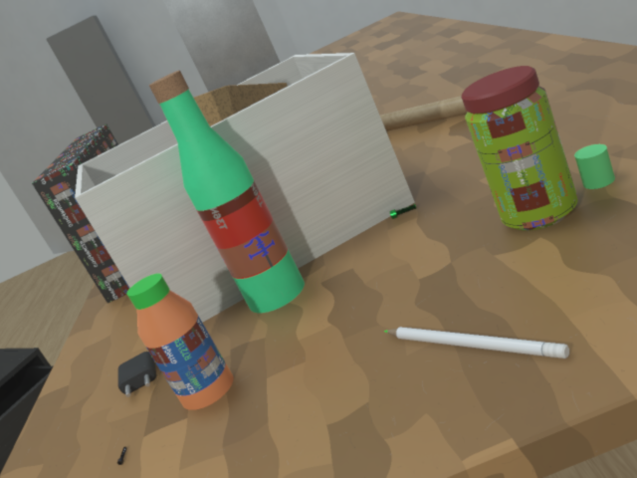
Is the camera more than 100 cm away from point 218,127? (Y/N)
N
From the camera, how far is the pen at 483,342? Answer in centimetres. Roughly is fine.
44
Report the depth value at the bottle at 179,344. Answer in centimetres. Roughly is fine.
50
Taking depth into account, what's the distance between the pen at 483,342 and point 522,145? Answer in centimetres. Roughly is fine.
17
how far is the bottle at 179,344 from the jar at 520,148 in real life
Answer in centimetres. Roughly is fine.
30
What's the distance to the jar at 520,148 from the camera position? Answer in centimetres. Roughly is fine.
52
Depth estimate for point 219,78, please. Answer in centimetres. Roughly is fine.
246
